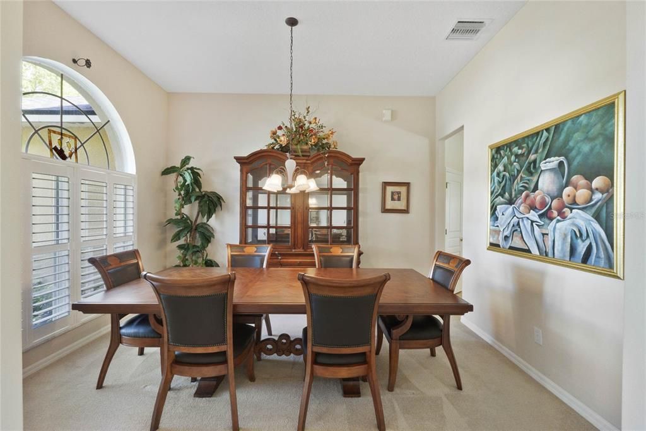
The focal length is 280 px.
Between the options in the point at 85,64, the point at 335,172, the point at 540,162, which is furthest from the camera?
the point at 335,172

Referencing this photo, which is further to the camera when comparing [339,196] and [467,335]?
[339,196]

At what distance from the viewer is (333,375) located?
157 cm

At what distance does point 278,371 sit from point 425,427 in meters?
1.12

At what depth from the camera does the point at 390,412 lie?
177 cm

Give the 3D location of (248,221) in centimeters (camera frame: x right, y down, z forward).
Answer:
(-99, 8, 363)

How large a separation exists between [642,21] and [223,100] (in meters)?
4.03

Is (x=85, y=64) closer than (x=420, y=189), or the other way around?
(x=85, y=64)

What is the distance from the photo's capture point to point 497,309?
2.58 metres

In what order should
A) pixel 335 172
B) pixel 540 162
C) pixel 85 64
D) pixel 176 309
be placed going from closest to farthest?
pixel 176 309, pixel 540 162, pixel 85 64, pixel 335 172

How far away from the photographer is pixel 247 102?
3932mm

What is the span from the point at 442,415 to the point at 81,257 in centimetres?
325

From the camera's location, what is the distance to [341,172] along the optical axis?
367 centimetres

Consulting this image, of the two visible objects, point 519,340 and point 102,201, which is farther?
point 102,201

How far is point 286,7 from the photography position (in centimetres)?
226

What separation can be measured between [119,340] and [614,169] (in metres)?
3.30

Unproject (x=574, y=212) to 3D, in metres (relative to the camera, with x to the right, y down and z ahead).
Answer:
(1.63, -0.02, 1.79)

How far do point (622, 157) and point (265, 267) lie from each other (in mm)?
2647

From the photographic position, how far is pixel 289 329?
9.87ft

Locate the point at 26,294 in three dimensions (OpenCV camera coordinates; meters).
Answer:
(-2.26, 0.60, 2.10)

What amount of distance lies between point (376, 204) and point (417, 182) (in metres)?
0.67

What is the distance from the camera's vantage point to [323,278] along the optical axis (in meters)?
1.43

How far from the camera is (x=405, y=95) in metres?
3.93
